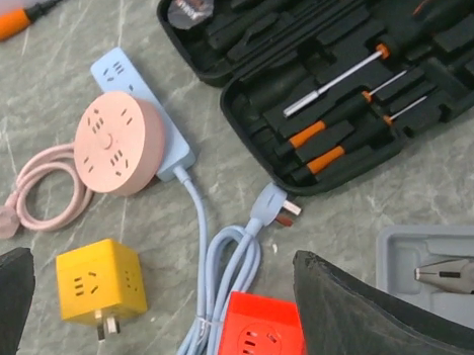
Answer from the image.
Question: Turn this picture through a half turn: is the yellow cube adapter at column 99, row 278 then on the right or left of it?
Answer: right

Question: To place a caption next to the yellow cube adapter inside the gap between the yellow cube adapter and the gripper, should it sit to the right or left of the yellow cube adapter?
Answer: right

